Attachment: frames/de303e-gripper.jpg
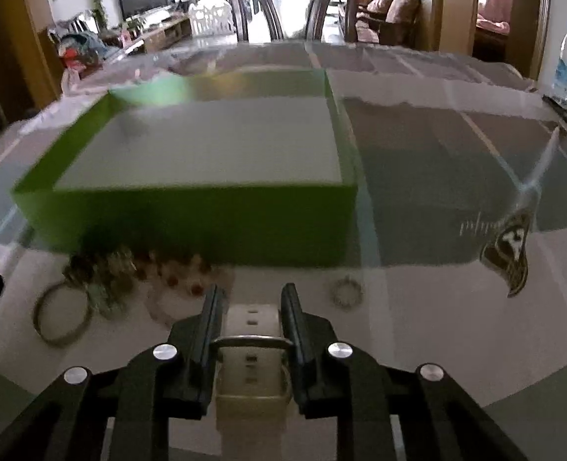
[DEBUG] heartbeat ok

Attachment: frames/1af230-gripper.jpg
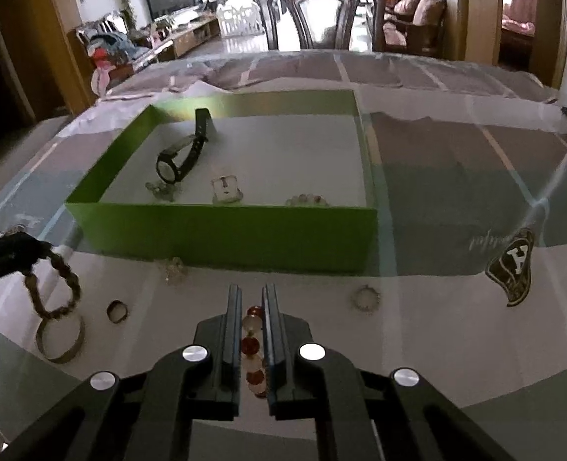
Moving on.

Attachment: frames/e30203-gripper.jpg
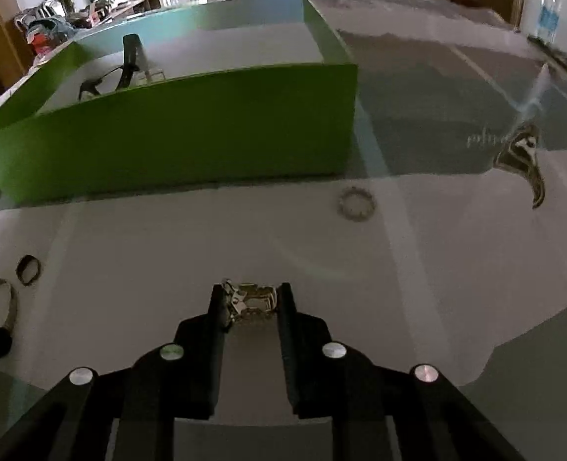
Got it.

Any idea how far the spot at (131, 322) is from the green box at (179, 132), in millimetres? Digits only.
102
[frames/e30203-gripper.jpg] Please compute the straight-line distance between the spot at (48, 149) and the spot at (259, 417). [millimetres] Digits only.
192
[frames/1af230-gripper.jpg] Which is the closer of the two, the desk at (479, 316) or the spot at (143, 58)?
desk at (479, 316)
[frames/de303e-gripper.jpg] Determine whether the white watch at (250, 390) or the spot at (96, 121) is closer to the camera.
white watch at (250, 390)
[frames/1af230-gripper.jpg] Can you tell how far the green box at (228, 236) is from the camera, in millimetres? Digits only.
231
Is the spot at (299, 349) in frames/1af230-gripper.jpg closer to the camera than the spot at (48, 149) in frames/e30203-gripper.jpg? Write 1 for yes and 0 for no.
1
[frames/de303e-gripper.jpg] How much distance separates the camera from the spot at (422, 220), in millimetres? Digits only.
245
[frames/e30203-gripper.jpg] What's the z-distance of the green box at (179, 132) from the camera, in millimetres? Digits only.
149
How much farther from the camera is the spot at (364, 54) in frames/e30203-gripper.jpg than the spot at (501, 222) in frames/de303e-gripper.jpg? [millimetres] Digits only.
62
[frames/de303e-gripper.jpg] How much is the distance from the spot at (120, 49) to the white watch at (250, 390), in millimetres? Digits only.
3603
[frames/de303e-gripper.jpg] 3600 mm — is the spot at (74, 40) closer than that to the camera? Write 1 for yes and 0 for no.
1
